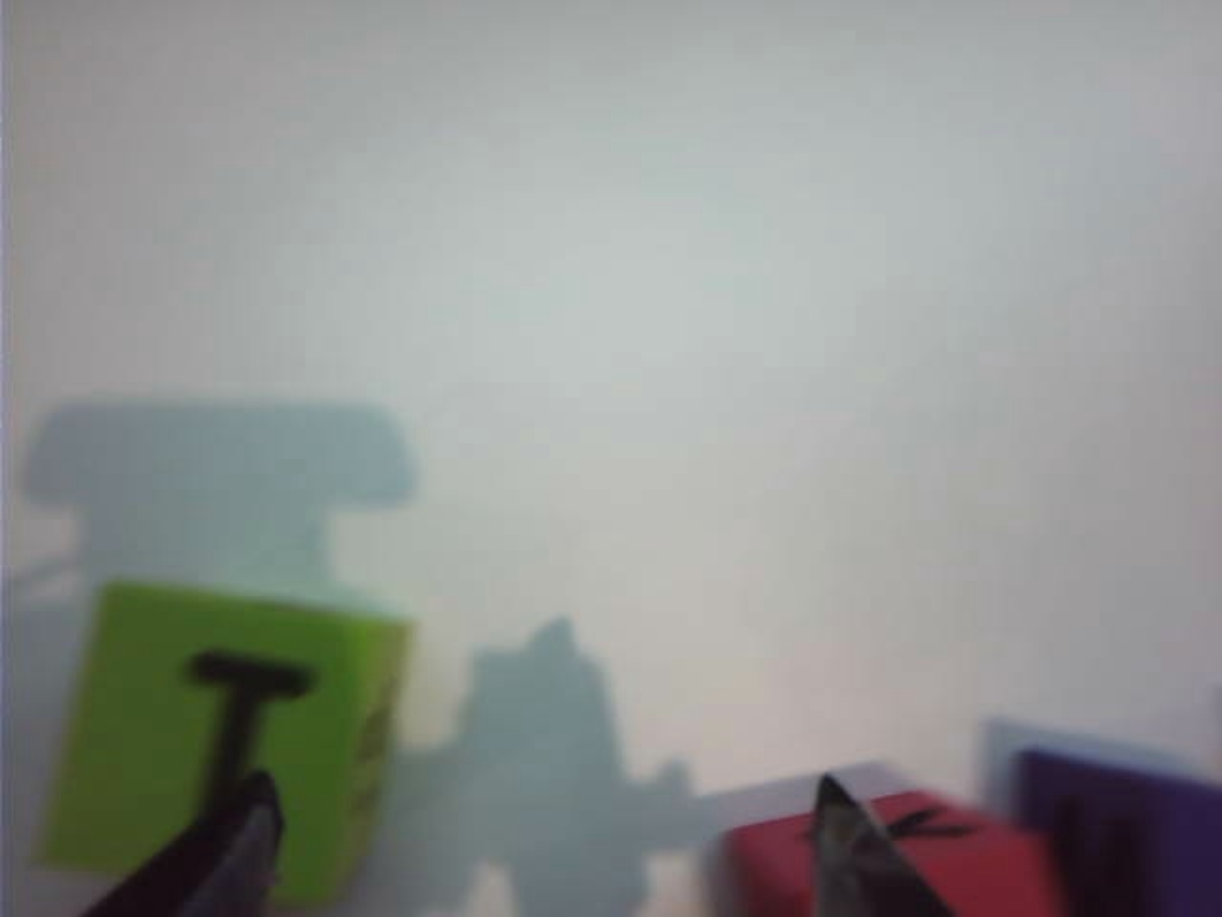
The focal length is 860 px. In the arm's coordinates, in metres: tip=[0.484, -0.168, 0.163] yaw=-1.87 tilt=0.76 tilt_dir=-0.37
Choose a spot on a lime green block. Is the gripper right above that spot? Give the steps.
Lime green block: at (188, 663)
Spot straight below the gripper: (554, 742)
Error right in the image ≈ -0.066 m
Error up in the image ≈ 0.016 m
Image right, in the arm's axes = (cos(yaw), sin(yaw)) = (cos(-1.87), sin(-1.87)) = (-0.295, -0.956)
Image up, in the arm's axes = (-sin(yaw), cos(yaw)) = (0.956, -0.295)
Move = error right × image right + error up × image up = -0.066 × (-0.295, -0.956) + 0.016 × (0.956, -0.295) = (0.035, 0.058) m
New position = tip + move = (0.484, -0.168) + (0.035, 0.058) = (0.519, -0.110) m
Length of the move = √(0.035² + 0.058²) = 0.068 m
Lined up (within 0.02 m)? 0.068 ≥ 0.02, so no
